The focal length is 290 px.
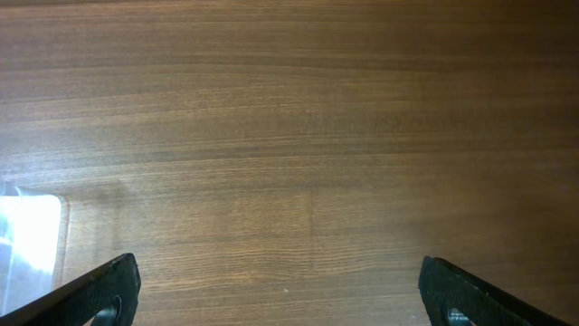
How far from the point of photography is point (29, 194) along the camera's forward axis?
0.345 metres

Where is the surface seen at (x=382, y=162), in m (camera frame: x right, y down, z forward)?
(0.124, 0.001, 0.382)

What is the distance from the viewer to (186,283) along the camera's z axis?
336mm

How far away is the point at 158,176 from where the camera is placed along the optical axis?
1.179 ft

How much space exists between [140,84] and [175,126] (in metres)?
0.075

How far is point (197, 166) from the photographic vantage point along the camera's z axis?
365 mm

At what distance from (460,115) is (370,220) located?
196 mm

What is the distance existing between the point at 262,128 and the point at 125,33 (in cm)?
23.0

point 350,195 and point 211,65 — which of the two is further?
point 211,65

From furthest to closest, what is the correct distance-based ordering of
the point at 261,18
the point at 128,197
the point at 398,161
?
the point at 261,18
the point at 398,161
the point at 128,197

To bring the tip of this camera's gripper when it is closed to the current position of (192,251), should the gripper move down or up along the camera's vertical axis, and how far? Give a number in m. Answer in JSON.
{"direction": "down", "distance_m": 0.070}

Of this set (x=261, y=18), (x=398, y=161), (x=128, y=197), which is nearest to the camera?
(x=128, y=197)

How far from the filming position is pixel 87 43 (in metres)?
0.390

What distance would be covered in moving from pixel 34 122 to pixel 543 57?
70.8 centimetres

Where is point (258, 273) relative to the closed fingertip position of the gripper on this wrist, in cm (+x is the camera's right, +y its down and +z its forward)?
(-3.3, 9.6, 24.9)

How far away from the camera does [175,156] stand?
36.6 cm

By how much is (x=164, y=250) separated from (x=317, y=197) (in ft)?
0.630

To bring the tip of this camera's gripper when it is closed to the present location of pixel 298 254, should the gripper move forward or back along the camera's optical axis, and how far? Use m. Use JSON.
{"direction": "forward", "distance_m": 0.256}

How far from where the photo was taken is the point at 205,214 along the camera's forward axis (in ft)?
1.160

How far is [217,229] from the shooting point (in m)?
0.351

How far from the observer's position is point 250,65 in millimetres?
398

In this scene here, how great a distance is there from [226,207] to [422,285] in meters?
0.288

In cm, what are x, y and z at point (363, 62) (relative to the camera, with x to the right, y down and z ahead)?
(10.7, -14.0, 41.1)

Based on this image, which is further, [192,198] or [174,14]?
[174,14]

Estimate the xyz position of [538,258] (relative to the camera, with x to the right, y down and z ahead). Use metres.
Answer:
(0.319, 0.122, 0.368)

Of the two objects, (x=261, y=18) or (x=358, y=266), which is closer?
(x=358, y=266)

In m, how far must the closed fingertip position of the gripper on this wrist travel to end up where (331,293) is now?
0.281
